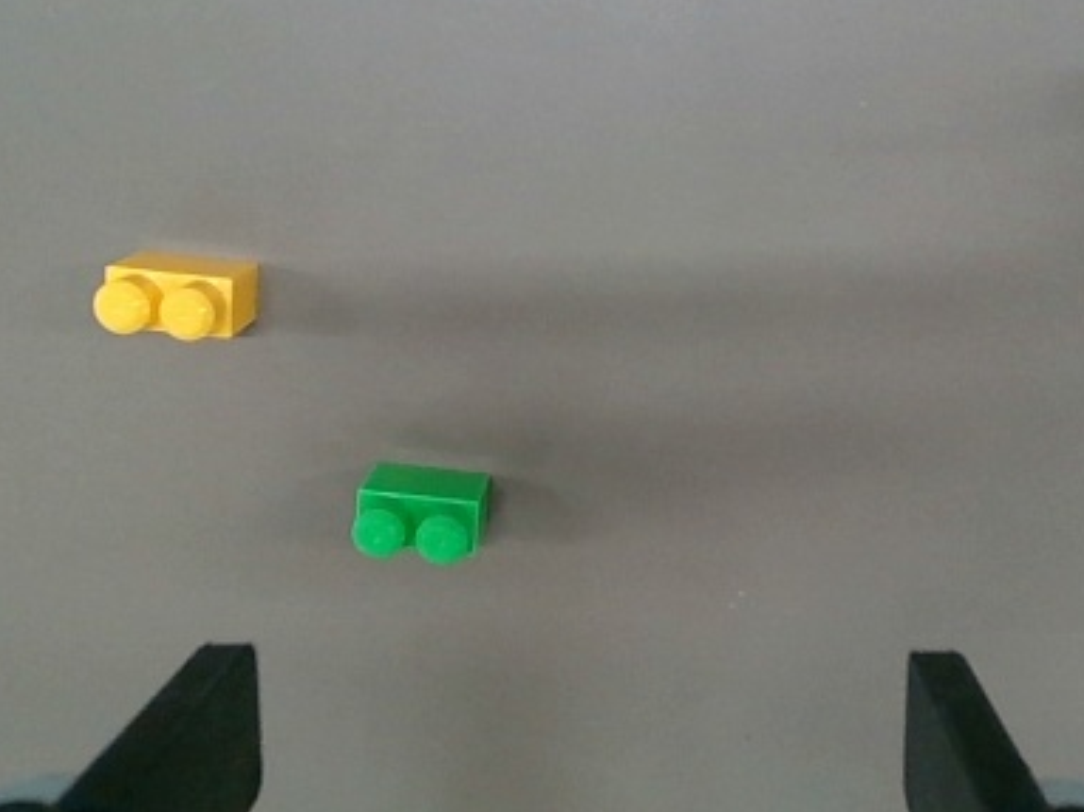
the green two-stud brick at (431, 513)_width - 4.5 cm.
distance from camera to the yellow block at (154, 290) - 53.4 cm.
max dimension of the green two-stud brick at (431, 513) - 6.4 cm.
